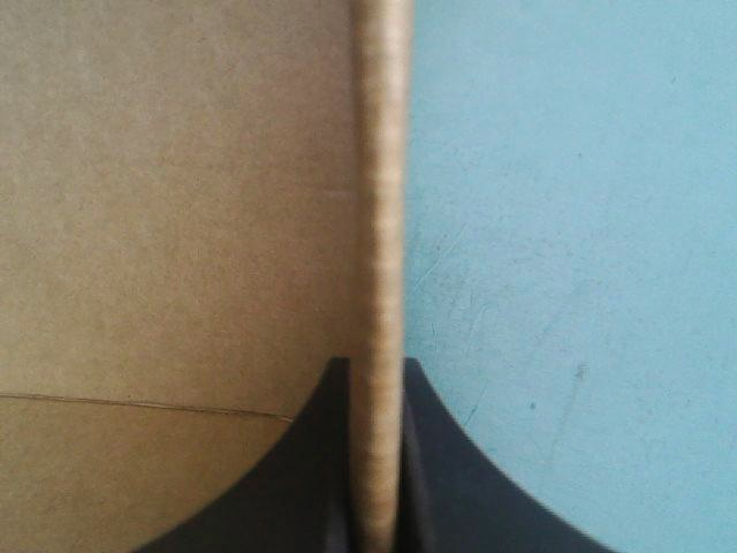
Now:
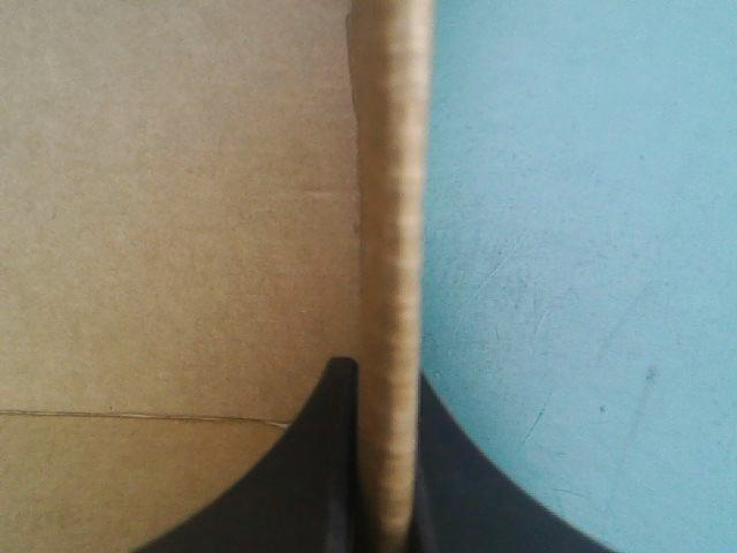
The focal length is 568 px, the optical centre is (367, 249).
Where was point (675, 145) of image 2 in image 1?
[613, 144]
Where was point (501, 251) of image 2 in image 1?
[440, 247]
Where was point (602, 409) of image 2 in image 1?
[532, 406]
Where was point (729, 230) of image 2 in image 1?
[660, 231]
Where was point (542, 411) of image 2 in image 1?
[475, 408]
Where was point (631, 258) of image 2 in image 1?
[566, 257]
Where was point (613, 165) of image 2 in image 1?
[552, 162]
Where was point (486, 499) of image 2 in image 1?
on the gripper
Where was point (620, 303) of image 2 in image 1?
[553, 301]
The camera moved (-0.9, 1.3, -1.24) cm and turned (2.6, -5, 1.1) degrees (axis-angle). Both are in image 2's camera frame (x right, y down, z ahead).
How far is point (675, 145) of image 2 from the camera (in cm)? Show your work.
Same point in image 1: (613, 144)
Lens distortion: small
Without the rotation = (613, 144) rotated by (-2.6, 5, -1.1) degrees = (670, 161)
Disparity in y = 161 − 145 = 16 px
Pixels from centre = 161 − 249 = -88 px
Depth = (focal length × move down − pixels from centre × move ahead) ÷ disparity = (568 × 1.3 − (-88) × (-1.24)) ÷ 16 = (738.4 − 109.12) ÷ 16 = 629.28 ÷ 16 = 39.3 cm
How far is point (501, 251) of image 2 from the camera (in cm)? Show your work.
Same point in image 1: (440, 247)
Lens distortion: small
Without the rotation = (440, 247) rotated by (-2.6, 5, -1.1) degrees = (491, 271)
Disparity in y = 271 − 251 = 20 px
Pixels from centre = 271 − 249 = 22 px
Depth = (focal length × move down − pixels from centre × move ahead) ÷ disparity = (568 × 1.3 − 22 × (-1.24)) ÷ 20 = (738.4 − (-27.28)) ÷ 20 = 765.68 ÷ 20 = 38.3 cm
